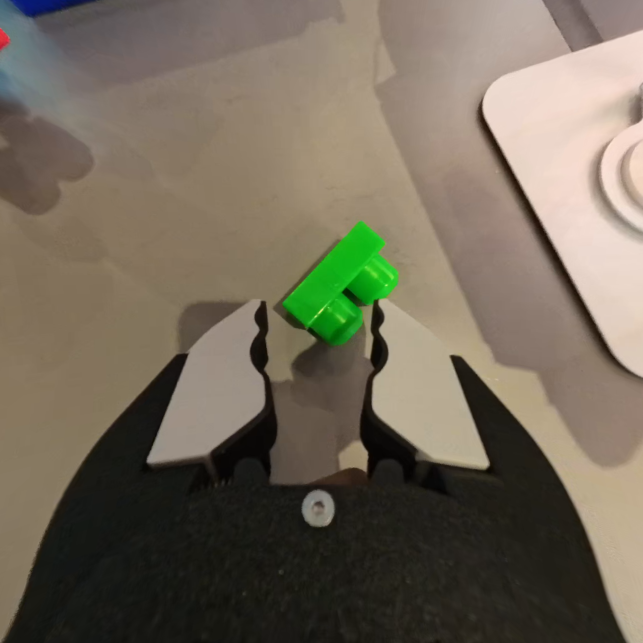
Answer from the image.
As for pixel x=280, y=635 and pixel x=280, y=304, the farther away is pixel x=280, y=304.
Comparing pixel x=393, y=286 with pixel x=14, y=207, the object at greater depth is pixel x=14, y=207.
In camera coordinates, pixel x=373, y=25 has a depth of 8.3 in.
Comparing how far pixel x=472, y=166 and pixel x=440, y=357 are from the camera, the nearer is pixel x=440, y=357.
